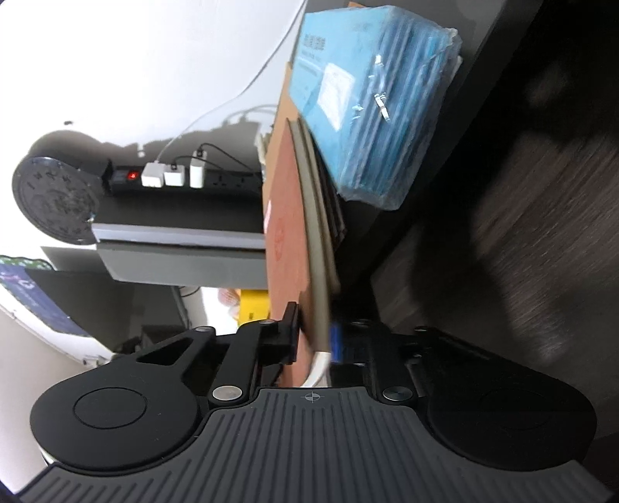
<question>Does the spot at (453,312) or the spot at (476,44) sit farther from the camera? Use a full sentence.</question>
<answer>Between the spot at (476,44) and the spot at (453,312), the one that lies farther from the camera is the spot at (453,312).</answer>
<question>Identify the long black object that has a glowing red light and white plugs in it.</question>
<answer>It is a power strip.</answer>
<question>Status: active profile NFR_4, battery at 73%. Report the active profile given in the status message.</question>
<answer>The active profile is NFR_4.</answer>
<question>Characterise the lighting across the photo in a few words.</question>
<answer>Bright on the left, dark on the right</answer>
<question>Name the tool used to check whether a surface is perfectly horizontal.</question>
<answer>A spirit level</answer>
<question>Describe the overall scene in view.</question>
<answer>A black two-fingered gripper reaches toward a brownish-red, book-like item standing among other flat items. A light blue bundle in clear plastic sits nearby, with a power strip and other items against a white wall. A dark surface with a faint wood-like grain fills the right side.</answer>
